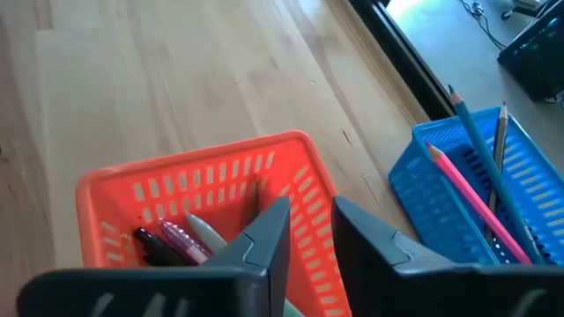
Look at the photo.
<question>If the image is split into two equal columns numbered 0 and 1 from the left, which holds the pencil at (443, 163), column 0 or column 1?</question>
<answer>column 1</answer>
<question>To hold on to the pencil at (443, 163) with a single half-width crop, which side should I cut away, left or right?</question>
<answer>left</answer>
